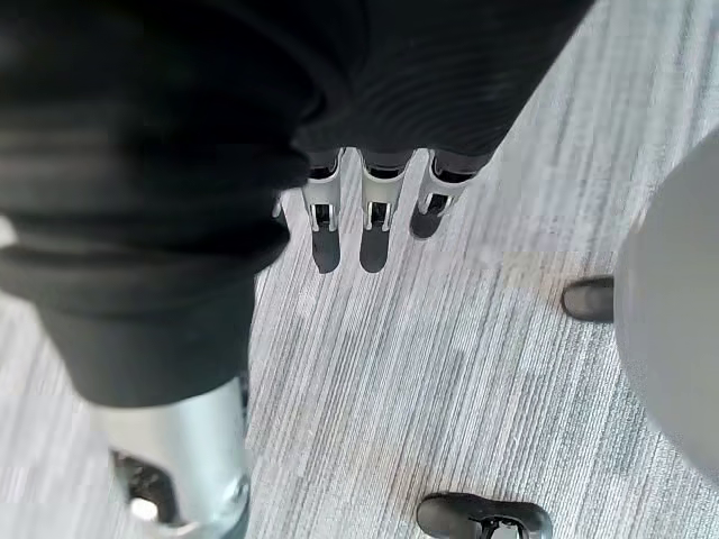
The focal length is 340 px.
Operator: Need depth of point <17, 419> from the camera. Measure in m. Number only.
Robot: 0.918
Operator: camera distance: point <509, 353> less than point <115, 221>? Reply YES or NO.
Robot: NO
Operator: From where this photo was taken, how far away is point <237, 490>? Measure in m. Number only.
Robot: 0.065
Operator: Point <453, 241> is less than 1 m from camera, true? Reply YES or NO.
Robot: YES
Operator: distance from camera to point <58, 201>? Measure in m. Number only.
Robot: 0.044
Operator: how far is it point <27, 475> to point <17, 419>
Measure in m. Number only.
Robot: 0.157
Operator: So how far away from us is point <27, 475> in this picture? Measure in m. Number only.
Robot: 0.862
